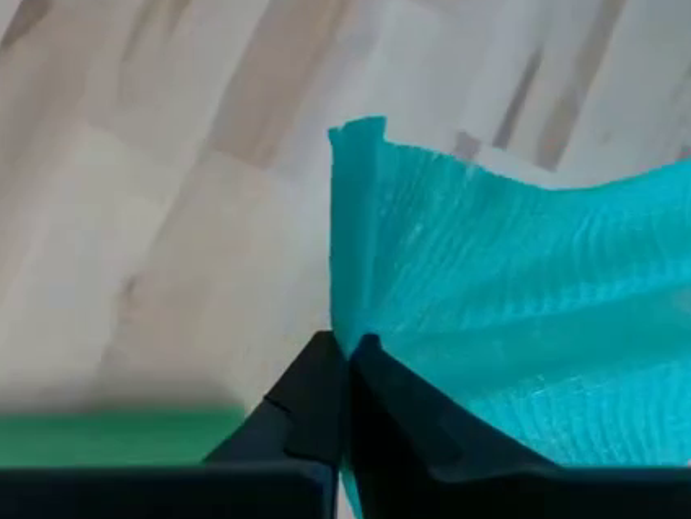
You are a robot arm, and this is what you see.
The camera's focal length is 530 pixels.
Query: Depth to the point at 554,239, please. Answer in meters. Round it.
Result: 0.21
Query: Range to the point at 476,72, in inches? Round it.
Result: 8
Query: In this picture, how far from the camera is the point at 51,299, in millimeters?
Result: 186
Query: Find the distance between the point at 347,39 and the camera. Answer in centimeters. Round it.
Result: 21
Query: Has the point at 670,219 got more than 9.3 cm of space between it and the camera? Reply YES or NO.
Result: YES
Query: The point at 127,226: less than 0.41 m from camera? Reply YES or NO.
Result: YES
